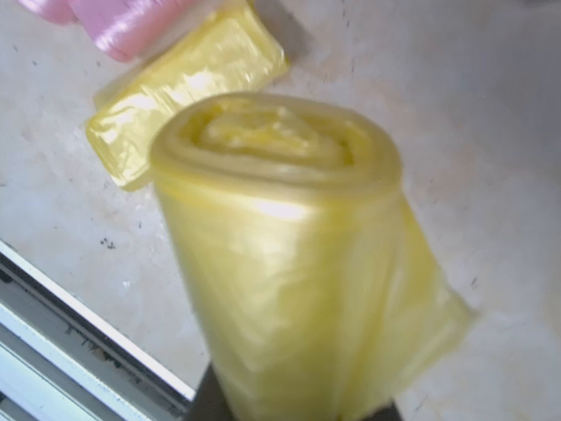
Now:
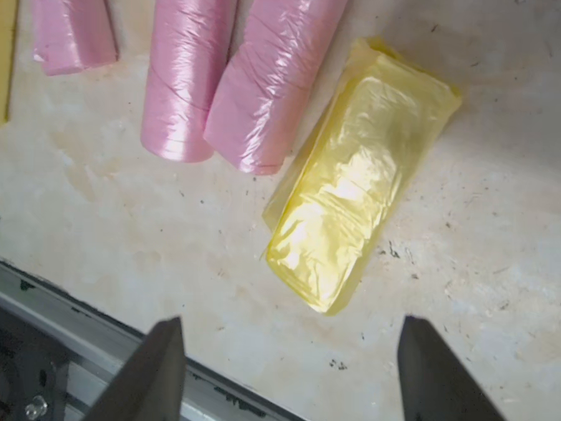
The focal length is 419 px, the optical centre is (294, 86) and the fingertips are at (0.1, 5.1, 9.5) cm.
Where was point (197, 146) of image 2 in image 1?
[59, 8]
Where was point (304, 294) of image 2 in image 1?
[109, 165]
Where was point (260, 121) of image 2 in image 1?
[133, 12]
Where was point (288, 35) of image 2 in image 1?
out of view
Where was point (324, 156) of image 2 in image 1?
[174, 64]
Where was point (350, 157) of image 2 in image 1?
[194, 73]
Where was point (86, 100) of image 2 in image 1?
out of view
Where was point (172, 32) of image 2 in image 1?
out of view
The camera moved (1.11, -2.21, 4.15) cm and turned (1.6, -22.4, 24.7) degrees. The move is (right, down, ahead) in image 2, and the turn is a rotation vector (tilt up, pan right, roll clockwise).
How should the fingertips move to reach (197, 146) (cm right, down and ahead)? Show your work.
Same point in image 1: (59, 8)
Lens distortion: small, but non-square pixels can throw off triangulation
Estimated depth ~ 19.7 cm
Right of the camera ~ -4.6 cm
Down from the camera ~ 2.6 cm
Offset = (right, down, depth) - fingertips = (-4.6, 2.6, 19.7) - (0.1, 5.1, 9.5) = (-4.7, -2.5, 10.2) cm
Between the fingers? no
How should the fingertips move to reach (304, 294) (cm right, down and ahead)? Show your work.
Same point in image 1: (109, 165)
Lens distortion: small, but non-square pixels can throw off triangulation
Estimated depth ~ 17.3 cm
Right of the camera ~ 0.4 cm
Down from the camera ~ 7.9 cm
Offset = (right, down, depth) - fingertips = (0.4, 7.9, 17.3) - (0.1, 5.1, 9.5) = (0.3, 2.8, 7.8) cm
Between the fingers? no
